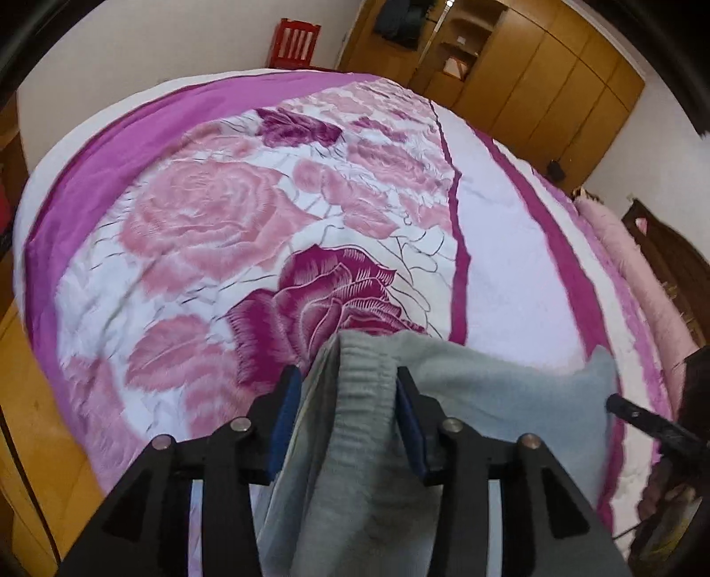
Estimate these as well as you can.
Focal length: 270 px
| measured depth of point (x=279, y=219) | 0.18 metres. |
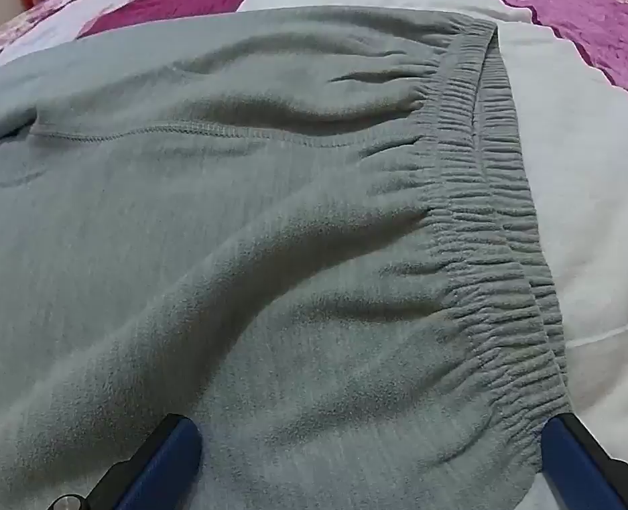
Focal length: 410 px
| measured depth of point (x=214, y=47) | 0.22 metres. |
